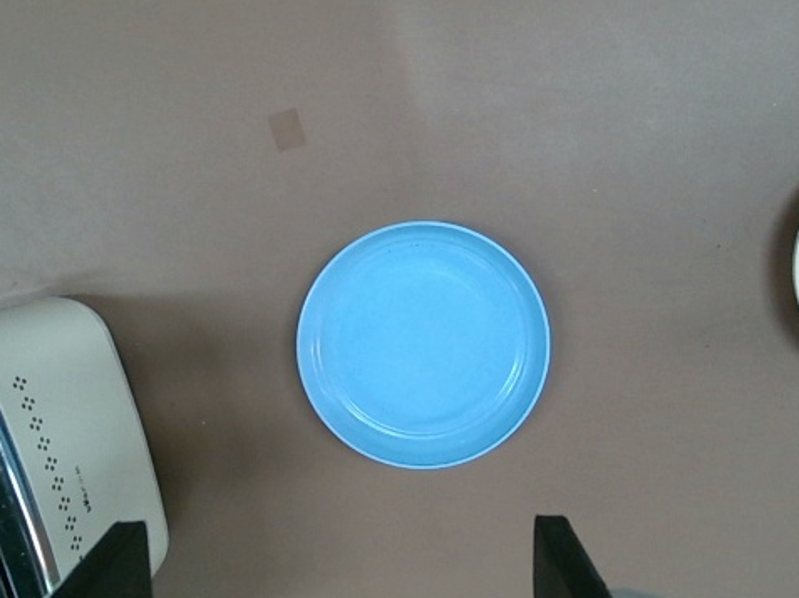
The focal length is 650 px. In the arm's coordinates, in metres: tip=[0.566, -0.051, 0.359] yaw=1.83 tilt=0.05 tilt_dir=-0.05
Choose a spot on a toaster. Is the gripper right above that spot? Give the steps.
Toaster: pixel (49, 431)
Going straight down, the gripper lands at: (381, 304)
Gap right in the image ≈ -0.202 m
Gap up in the image ≈ -0.053 m
Image right, in the arm's axes = (cos(yaw), sin(yaw)) = (cos(1.83), sin(1.83)) = (-0.256, 0.967)
Image up, in the arm's axes = (-sin(yaw), cos(yaw)) = (-0.967, -0.256)
Move = gap right × image right + gap up × image up = -0.202 × (-0.256, 0.967) + (-0.053) × (-0.967, -0.256) = (0.103, -0.182) m
Goal = tip + move = (0.566, -0.051) + (0.103, -0.182) = (0.669, -0.233) m
Distance to move = √(0.103² + (-0.182)²) = 0.209 m
Lined up (within 0.02 m)? 0.209 ≥ 0.02, so no
